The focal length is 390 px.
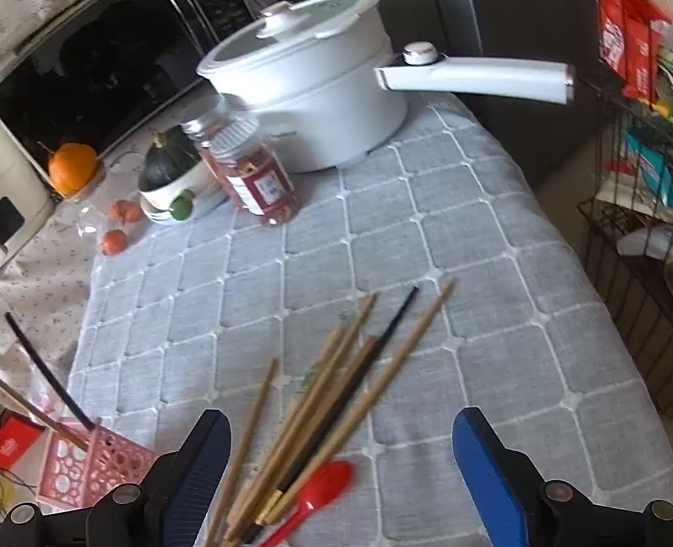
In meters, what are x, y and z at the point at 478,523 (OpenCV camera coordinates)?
(0.088, 0.152, 0.194)

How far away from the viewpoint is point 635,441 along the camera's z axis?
0.595ft

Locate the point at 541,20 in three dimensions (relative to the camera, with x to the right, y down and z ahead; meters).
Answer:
(0.335, -0.436, 0.488)

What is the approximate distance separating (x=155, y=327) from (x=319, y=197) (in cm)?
24.3

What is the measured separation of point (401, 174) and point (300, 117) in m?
0.13

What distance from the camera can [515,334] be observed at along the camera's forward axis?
0.879ft

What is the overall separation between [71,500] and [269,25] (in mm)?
531

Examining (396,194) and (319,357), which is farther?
(396,194)

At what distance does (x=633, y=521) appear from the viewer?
55mm

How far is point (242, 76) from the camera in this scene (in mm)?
367

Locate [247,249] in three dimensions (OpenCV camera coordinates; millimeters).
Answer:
(-101, -28, 440)

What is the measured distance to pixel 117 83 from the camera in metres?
0.52

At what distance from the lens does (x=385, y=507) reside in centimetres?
22.4

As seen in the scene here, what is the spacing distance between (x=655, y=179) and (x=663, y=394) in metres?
0.30

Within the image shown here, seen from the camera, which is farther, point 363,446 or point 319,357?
point 319,357

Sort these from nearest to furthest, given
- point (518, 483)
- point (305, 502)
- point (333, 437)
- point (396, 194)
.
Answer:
point (518, 483) → point (305, 502) → point (333, 437) → point (396, 194)

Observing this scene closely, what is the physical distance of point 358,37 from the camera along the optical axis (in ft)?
1.17

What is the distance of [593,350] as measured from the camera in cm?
23.2

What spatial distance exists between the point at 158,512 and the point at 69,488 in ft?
0.94

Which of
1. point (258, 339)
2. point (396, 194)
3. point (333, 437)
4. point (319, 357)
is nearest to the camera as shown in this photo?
point (333, 437)

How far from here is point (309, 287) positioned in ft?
1.22

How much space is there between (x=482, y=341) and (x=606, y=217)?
0.939 ft

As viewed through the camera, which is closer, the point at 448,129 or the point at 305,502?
the point at 305,502
